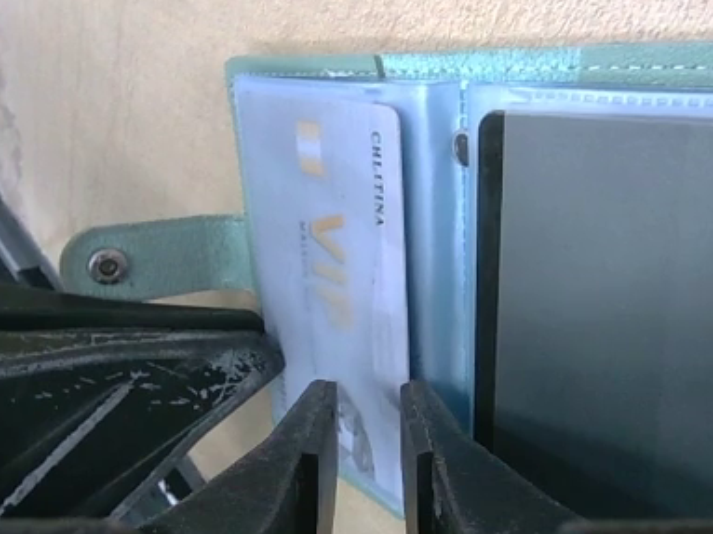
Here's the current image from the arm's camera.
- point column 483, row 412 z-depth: 13 cm.
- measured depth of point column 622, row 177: 10 cm.
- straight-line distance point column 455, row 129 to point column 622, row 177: 4 cm.
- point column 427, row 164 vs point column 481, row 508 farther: Point column 427, row 164.
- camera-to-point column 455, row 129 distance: 13 cm.
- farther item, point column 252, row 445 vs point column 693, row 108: Point column 252, row 445.
